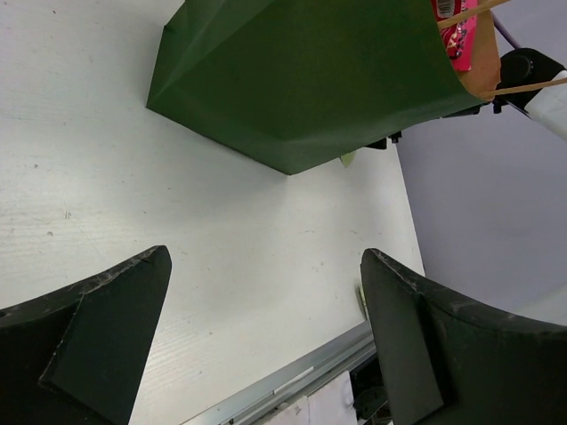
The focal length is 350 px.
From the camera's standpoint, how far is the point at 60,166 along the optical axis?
0.934ft

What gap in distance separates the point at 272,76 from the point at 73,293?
23.8cm

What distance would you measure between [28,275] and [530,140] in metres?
0.780

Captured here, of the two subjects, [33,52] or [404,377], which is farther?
[33,52]

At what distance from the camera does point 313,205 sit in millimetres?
515

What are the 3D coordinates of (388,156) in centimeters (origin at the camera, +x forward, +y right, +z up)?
(71.6, 21.4, 11.3)

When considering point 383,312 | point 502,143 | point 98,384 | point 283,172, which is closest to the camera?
point 98,384

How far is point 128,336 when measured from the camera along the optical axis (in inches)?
4.28

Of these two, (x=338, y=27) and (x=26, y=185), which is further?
(x=26, y=185)

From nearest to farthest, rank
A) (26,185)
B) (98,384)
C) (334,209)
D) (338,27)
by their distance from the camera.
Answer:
(98,384)
(338,27)
(26,185)
(334,209)

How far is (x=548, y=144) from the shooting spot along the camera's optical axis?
0.634 meters

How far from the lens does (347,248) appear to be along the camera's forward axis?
554 mm

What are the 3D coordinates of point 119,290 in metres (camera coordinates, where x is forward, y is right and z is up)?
(0.103, -0.049, -0.023)

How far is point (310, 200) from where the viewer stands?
0.512m

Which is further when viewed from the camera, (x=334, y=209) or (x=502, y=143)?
(x=502, y=143)

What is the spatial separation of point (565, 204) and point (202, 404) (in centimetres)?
68.1

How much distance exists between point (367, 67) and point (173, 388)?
1.041 feet

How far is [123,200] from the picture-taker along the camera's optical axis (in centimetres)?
31.7

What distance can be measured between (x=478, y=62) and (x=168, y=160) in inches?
12.04

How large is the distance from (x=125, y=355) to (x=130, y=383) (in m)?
0.012

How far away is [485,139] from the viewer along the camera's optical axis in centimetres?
69.8

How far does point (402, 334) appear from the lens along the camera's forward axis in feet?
0.328

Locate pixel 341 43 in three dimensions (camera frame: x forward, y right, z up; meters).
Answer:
(0.238, 0.039, 0.115)
